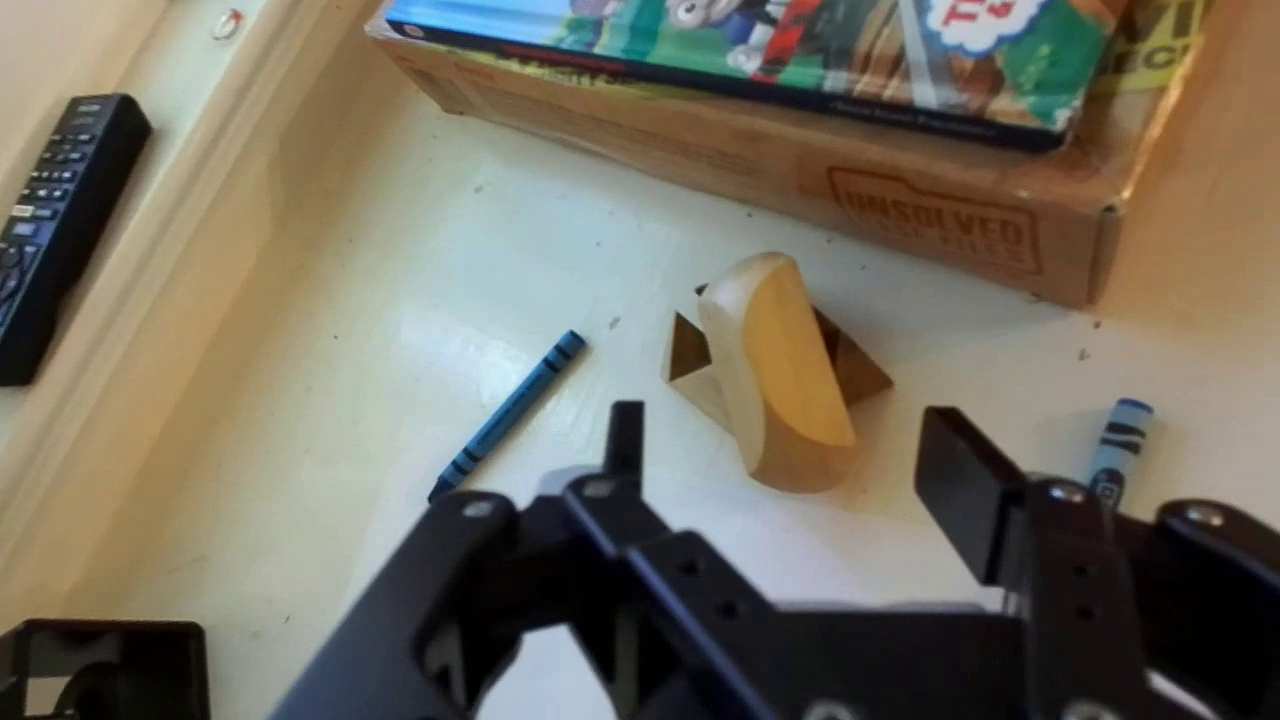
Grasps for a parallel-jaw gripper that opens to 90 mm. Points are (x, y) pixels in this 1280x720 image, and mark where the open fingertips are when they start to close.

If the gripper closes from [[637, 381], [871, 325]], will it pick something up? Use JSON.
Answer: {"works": false, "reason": "blocked"}

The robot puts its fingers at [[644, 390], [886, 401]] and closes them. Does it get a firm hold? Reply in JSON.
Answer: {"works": true}

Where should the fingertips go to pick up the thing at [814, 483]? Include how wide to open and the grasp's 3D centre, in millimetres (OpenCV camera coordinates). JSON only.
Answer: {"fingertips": [[701, 450], [860, 279]], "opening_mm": 71, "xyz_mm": [41, 1, 223]}

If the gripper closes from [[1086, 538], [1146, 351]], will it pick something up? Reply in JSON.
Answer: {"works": false, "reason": "blocked"}

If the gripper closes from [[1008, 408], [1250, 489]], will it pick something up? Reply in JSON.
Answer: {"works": true}

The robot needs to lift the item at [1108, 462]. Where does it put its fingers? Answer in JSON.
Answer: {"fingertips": [[1053, 422], [1194, 467]]}

